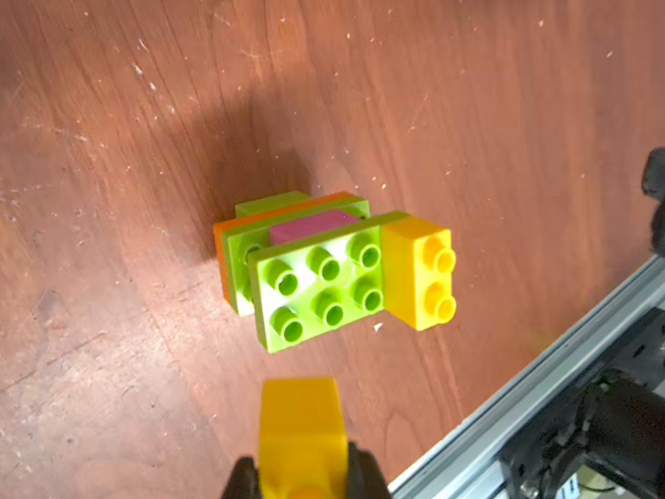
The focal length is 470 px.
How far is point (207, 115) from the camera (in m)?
0.20
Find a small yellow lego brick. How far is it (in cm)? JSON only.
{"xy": [416, 251], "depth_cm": 16.3}
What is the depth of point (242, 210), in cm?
21.6
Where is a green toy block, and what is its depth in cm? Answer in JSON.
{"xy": [313, 278], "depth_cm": 16.6}
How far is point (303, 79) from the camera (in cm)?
22.0
